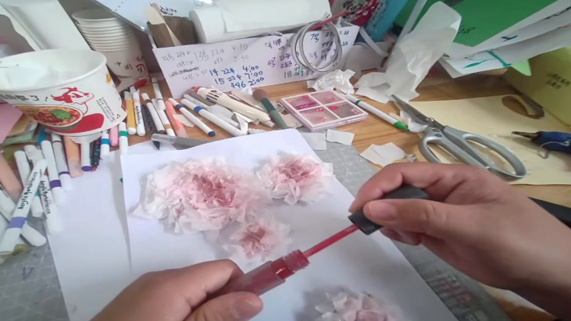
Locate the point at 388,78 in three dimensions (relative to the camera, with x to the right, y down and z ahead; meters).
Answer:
(0.174, -0.186, 0.437)

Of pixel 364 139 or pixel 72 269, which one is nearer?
pixel 72 269

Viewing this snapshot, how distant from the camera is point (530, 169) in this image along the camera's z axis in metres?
0.313

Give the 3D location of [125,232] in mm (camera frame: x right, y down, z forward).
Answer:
(-142, 85, 204)

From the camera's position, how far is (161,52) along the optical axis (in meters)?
0.312

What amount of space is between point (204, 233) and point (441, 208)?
0.180 meters

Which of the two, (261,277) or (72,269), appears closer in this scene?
(261,277)

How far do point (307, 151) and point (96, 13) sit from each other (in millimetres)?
414

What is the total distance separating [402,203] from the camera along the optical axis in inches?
5.12

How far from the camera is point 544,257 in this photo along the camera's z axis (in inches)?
4.55

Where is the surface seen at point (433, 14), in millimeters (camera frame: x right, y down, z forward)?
(200, -265, 353)

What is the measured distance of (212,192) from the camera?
22.7cm

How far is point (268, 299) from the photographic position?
0.593 ft

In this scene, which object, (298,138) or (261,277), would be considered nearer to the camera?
(261,277)

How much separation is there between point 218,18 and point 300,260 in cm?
36.2

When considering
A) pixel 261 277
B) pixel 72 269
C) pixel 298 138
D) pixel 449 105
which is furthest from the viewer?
pixel 449 105

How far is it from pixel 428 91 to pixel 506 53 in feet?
0.347

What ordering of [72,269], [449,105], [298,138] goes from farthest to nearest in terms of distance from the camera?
[449,105] → [298,138] → [72,269]

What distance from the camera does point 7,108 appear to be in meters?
0.277

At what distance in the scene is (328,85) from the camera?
1.344 ft

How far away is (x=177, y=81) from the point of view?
0.353 metres

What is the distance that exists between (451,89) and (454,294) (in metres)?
0.439

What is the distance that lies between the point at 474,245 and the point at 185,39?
0.421 m
